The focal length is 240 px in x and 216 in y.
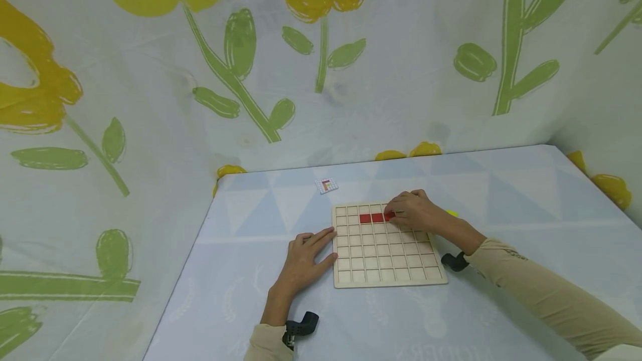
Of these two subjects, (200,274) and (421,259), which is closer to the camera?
(421,259)

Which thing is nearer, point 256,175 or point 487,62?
point 487,62

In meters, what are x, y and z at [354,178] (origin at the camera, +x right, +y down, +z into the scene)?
(0.091, -0.004, 0.678)

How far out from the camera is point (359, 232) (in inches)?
22.00

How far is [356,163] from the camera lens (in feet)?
2.379

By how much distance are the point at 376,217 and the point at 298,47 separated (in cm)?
45.9

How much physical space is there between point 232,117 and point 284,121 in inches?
5.34

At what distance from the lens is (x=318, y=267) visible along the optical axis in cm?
48.8

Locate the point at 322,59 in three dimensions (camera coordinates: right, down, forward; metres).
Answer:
(-0.001, -0.291, 0.514)

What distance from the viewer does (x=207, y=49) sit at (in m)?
0.493

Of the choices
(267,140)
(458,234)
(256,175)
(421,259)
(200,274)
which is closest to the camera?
(458,234)

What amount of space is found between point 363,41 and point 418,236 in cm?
47.3

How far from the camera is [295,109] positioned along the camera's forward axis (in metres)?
0.607

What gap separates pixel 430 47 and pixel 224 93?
1.546 feet

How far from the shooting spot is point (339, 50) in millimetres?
499

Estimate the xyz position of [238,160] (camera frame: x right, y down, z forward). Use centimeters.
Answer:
(-26.6, -6.8, 74.1)

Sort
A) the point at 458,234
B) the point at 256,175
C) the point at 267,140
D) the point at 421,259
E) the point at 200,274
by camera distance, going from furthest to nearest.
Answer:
the point at 256,175 > the point at 267,140 > the point at 200,274 > the point at 421,259 > the point at 458,234

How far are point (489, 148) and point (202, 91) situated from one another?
787mm

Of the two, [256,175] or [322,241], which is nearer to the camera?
[322,241]

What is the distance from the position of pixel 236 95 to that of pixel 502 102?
2.145ft

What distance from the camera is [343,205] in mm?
614

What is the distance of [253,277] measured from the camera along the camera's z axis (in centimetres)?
53.4

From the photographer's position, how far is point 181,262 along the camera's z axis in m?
0.572
